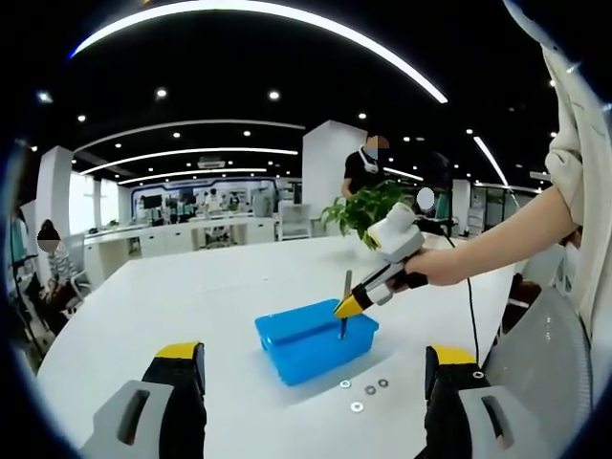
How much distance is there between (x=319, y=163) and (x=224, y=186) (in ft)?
10.046

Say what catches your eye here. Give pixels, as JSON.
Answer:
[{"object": "tweezers", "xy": [348, 281]}]

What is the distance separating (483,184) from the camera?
3966 millimetres

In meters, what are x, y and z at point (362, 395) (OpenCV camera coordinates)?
(0.060, 0.193, 0.212)

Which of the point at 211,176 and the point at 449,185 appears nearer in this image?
the point at 449,185

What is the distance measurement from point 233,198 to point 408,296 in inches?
217.15

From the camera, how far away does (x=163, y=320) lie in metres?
0.339

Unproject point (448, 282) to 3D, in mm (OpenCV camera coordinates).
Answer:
(199, 50, 257)

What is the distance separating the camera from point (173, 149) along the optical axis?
142.54 inches

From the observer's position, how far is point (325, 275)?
0.670m

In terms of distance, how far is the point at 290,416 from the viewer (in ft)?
0.590

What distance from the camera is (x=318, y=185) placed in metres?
3.523

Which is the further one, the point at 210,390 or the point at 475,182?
the point at 475,182

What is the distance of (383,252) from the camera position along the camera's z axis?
305 mm

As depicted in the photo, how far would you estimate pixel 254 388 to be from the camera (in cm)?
21.9

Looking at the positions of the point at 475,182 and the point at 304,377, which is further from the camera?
the point at 475,182

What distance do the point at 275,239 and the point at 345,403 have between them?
9.315 feet

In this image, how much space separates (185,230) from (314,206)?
2.306 metres
